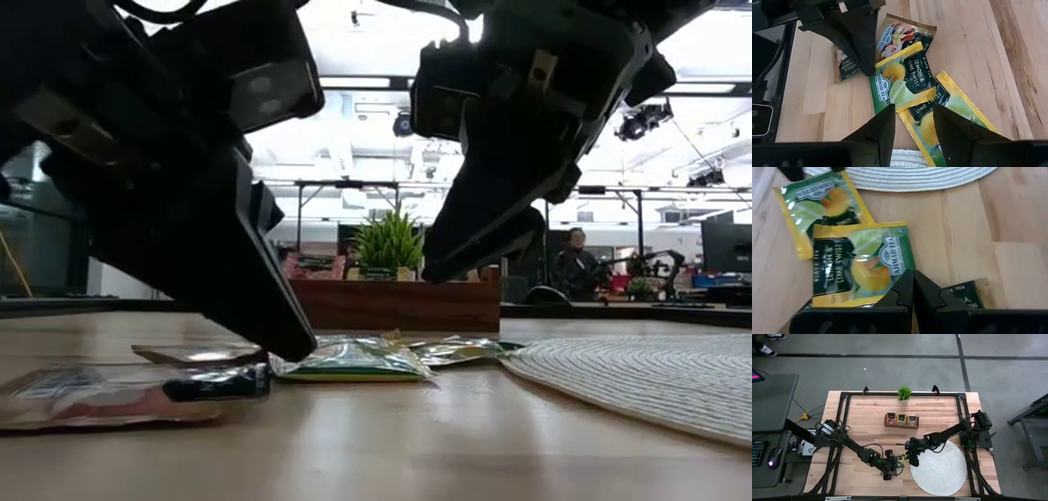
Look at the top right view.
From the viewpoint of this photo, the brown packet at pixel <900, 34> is 18.2 centimetres away.
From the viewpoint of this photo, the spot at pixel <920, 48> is 16.5 centimetres away.
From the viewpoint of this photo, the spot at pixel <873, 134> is 6.3 centimetres away.
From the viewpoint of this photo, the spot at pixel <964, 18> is 16.5 centimetres away.
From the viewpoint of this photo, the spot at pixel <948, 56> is 16.0 centimetres away.
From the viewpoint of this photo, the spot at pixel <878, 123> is 7.3 centimetres away.
